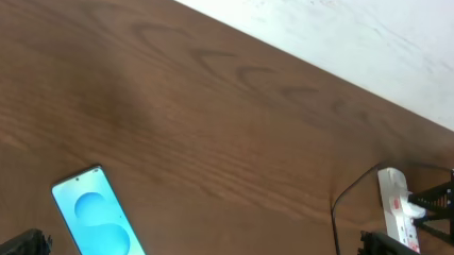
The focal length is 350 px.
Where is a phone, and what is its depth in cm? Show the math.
Position in the image: (99, 227)
Endpoints: (75, 243), (125, 218)
Size in pixels = sqrt((125 - 75)^2 + (243 - 218)^2) = 56 px
Physical size: about 6.5 cm
Distance from the camera = focal length * physical size / size in pixels = 350 * 6.5 / 56 = 40.6 cm
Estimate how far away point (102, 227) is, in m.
0.423
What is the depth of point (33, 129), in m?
0.437
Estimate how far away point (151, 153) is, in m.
0.502
